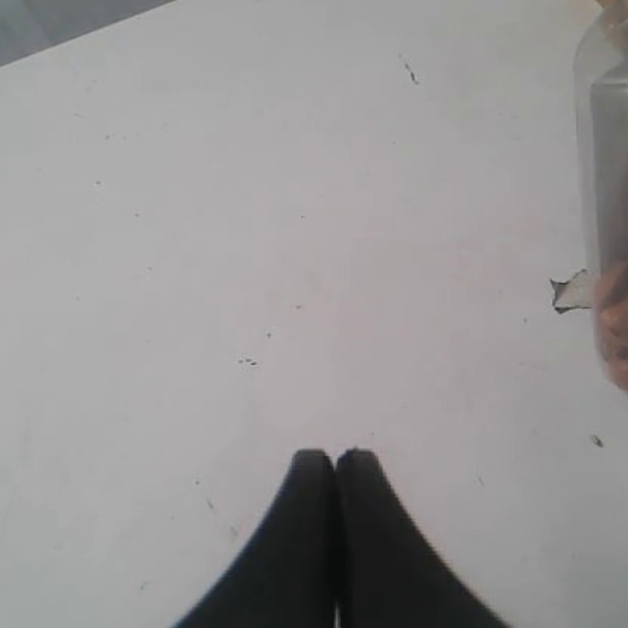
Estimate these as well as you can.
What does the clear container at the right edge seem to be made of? Clear plastic or glass
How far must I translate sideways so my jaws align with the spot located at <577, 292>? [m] right by 0.100m
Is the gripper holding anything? No, it's empty.
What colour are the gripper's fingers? The gripper's fingers are black.
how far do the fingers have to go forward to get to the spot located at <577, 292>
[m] 0.184m
